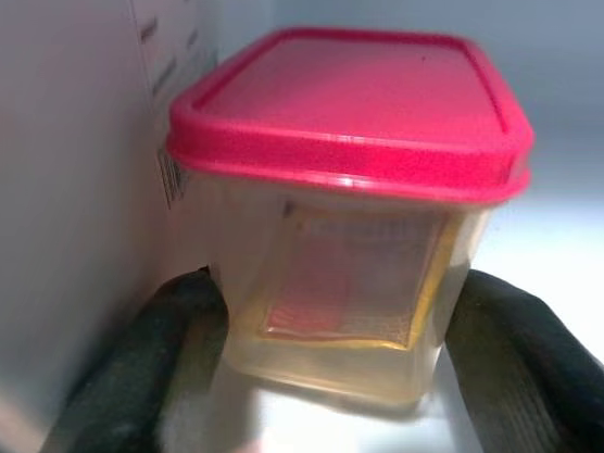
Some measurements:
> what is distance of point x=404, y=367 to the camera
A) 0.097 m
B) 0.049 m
A
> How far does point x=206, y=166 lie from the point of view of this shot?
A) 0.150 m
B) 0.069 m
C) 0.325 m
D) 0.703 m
B
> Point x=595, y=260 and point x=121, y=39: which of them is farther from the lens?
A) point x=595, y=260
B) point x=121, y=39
A
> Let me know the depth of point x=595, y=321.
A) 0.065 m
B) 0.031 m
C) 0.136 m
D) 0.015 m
C
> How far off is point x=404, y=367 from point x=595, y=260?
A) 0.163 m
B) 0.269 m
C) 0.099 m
C
